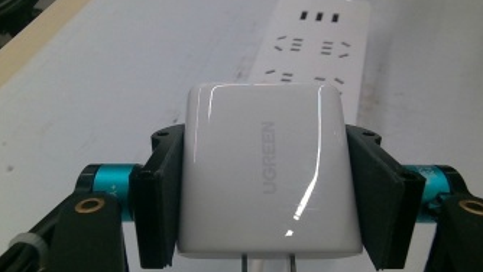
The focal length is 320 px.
What is the depth value of the small white plug-in charger? Measure in millimeters. Number only.
87
To pick up the small white plug-in charger, how wide is it across? Measure in millimeters. Number only.
48
